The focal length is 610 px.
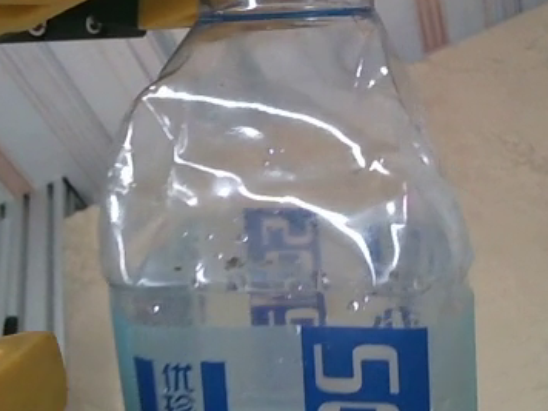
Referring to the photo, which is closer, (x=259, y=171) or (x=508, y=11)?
(x=259, y=171)

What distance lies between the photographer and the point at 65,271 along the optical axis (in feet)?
2.04

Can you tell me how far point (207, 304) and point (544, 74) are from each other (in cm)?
59.4

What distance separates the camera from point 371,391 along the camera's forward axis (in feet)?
0.25

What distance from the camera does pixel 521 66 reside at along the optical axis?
1.969 feet

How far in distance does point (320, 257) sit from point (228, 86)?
27mm

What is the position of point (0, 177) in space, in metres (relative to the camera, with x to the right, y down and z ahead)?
(-0.307, -0.033, 0.702)

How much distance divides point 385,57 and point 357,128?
0.01m

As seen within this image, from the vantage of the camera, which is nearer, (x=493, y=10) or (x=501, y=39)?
(x=501, y=39)

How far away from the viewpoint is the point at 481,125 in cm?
56.8

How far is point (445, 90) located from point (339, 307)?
1.903ft

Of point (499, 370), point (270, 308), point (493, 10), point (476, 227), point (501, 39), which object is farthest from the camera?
point (493, 10)

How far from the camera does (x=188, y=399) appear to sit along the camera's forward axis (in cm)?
8.3

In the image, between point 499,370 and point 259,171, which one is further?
point 499,370

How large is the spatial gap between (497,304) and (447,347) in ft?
1.33

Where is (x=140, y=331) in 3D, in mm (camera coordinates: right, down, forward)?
(-18, 17, 84)

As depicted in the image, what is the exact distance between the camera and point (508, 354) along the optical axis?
1.399ft

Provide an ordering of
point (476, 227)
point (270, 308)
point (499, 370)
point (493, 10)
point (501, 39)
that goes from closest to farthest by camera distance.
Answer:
point (270, 308) → point (499, 370) → point (476, 227) → point (501, 39) → point (493, 10)

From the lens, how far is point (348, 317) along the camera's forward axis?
7.6 centimetres

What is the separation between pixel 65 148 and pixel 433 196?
673 millimetres

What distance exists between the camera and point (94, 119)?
2.232 ft

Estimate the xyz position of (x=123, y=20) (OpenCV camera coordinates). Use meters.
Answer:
(-0.037, -0.046, 0.149)

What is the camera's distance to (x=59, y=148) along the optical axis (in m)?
0.70
